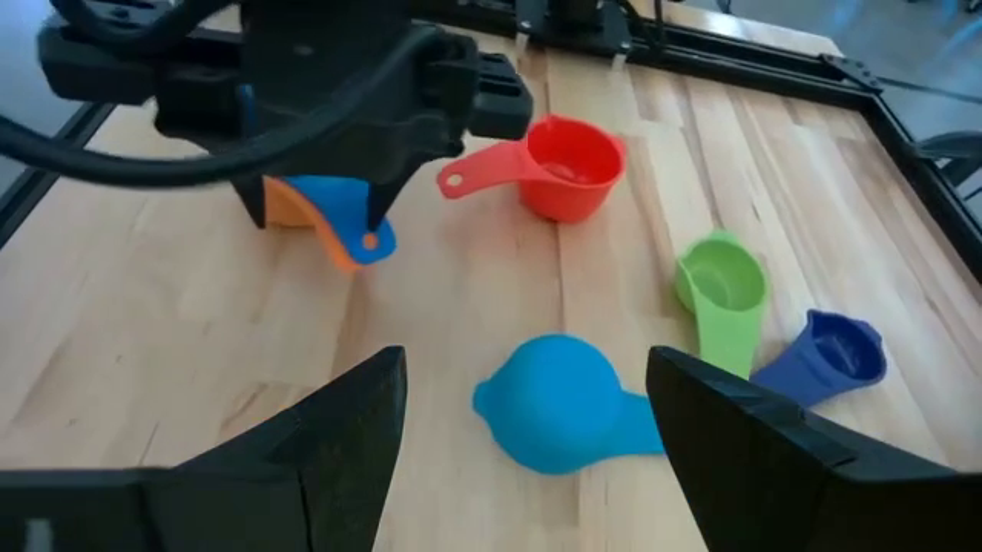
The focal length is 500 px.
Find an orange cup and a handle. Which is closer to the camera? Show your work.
Orange cup: at (563, 163), depth ≈ 40.2 cm
Handle: at (496, 166), depth ≈ 34.0 cm
Depths: 34.0 < 40.2
Closer: handle
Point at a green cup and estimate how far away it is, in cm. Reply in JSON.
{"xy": [721, 278], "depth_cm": 35.6}
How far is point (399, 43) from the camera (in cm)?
15.8
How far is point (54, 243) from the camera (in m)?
0.292
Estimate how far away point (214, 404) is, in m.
0.256
